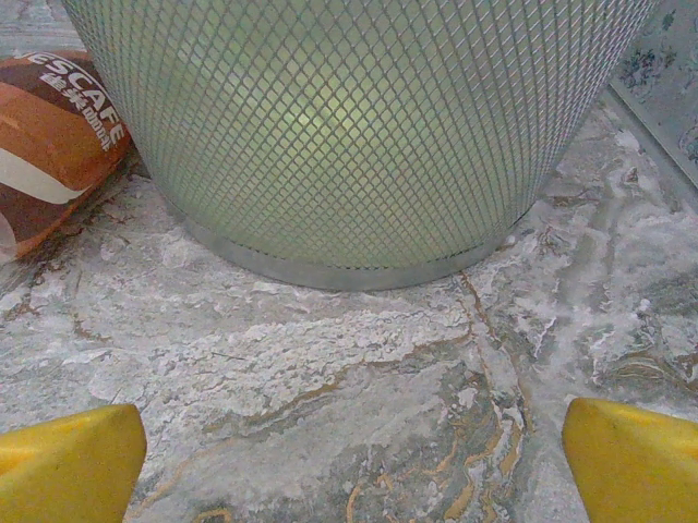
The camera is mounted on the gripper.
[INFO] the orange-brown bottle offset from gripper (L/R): 11.2 cm left
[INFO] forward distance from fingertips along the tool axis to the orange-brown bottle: 10.0 cm
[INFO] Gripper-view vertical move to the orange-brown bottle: up
